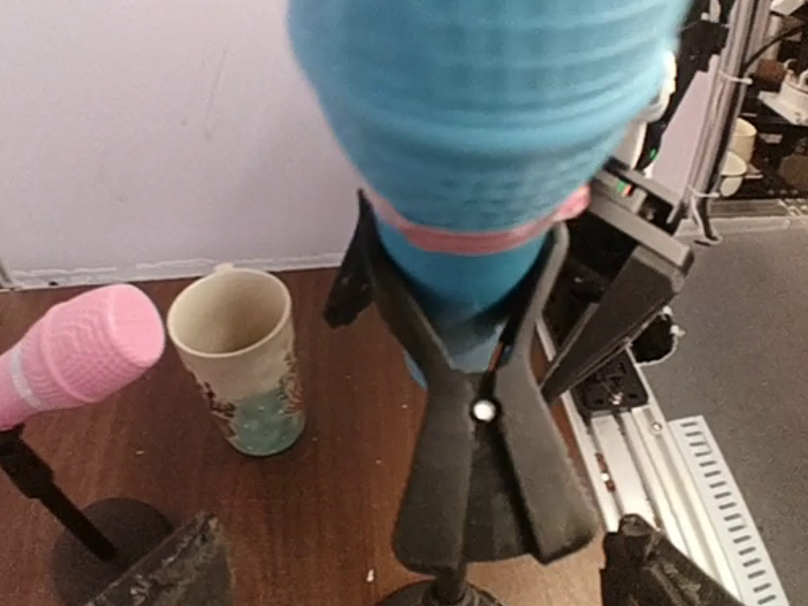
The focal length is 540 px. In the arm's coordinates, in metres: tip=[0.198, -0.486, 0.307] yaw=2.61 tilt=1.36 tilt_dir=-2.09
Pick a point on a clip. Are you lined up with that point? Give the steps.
Clip: pixel (475, 453)
Going straight down, the gripper lands at: (417, 549)
Offset right in the image ≈ 0.011 m
Offset up in the image ≈ 0.015 m
Image right, in the arm's axes = (cos(yaw), sin(yaw)) = (cos(2.61), sin(2.61)) = (-0.862, 0.507)
Image up, in the arm's axes = (-sin(yaw), cos(yaw)) = (-0.507, -0.862)
Move = offset right * image right + offset up * image up = 0.011 * (-0.862, 0.507) + 0.015 * (-0.507, -0.862) = (-0.017, -0.007) m
Goal = tip + move = (0.198, -0.486) + (-0.017, -0.007) = (0.181, -0.493) m
Length of the move = sqrt((-0.017)^2 + (-0.007)^2) = 0.018 m
Lined up (within 0.02 m)? 0.018 < 0.02, so yes
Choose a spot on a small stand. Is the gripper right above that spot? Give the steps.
Small stand: pixel (91, 534)
Going straight down, the gripper lands at: (417, 549)
Offset right in the image ≈ -0.240 m
Offset up in the image ≈ 0.089 m
Image right, in the arm's axes = (cos(yaw), sin(yaw)) = (cos(2.61), sin(2.61)) = (-0.862, 0.507)
Image up, in the arm's axes = (-sin(yaw), cos(yaw)) = (-0.507, -0.862)
Move = offset right * image right + offset up * image up = -0.240 * (-0.862, 0.507) + 0.089 * (-0.507, -0.862) = (0.162, -0.198) m
Goal = tip + move = (0.198, -0.486) + (0.162, -0.198) = (0.360, -0.684) m
Length of the move = sqrt(0.162^2 + (-0.198)^2) = 0.256 m
Lined up (within 0.02 m)? 0.256 >= 0.02, so no
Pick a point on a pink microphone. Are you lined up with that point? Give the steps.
Pink microphone: pixel (34, 369)
Going straight down, the gripper lands at: (417, 549)
Offset right in the image ≈ -0.159 m
Offset up in the image ≈ 0.078 m
Image right, in the arm's axes = (cos(yaw), sin(yaw)) = (cos(2.61), sin(2.61)) = (-0.862, 0.507)
Image up, in the arm's axes = (-sin(yaw), cos(yaw)) = (-0.507, -0.862)
Move = offset right * image right + offset up * image up = -0.159 * (-0.862, 0.507) + 0.078 * (-0.507, -0.862) = (0.098, -0.148) m
Goal = tip + move = (0.198, -0.486) + (0.098, -0.148) = (0.296, -0.634) m
Length of the move = sqrt(0.098^2 + (-0.148)^2) = 0.178 m
Lined up (within 0.02 m)? 0.178 >= 0.02, so no
